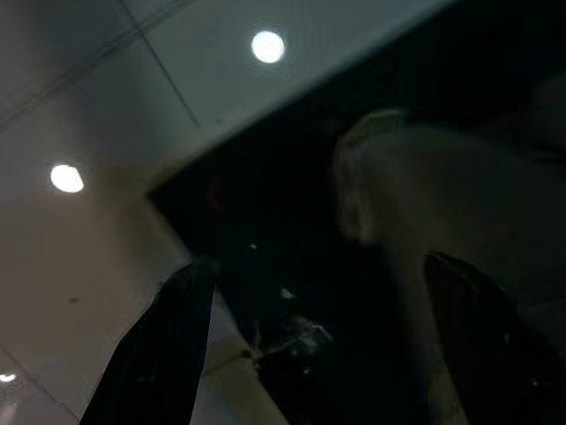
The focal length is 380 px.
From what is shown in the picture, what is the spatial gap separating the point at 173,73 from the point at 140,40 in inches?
2.88

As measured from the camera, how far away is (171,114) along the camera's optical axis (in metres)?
0.627

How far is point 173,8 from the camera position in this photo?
58.6 centimetres

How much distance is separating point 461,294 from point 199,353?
6.6 centimetres

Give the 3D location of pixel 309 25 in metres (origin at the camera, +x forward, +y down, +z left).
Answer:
(0.580, -0.290, -0.041)

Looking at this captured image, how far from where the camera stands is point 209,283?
0.102 metres

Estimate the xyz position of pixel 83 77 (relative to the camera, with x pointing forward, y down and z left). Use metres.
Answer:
(0.616, -0.223, 0.329)

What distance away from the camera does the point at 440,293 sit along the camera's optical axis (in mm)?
101

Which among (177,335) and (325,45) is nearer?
(177,335)

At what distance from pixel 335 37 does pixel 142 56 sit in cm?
31.0

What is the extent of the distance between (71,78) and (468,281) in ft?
2.290

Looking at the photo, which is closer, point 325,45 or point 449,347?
point 449,347

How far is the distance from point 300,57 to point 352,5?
110 millimetres

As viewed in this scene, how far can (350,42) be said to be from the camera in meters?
0.581

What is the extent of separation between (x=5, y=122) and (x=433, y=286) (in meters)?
0.750

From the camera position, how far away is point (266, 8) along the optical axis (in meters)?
0.578

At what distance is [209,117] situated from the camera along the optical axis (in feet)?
2.040

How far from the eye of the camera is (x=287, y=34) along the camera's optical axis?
23.03 inches

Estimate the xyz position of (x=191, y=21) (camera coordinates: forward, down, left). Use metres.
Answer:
(0.589, -0.301, 0.144)

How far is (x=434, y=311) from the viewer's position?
4.20 inches
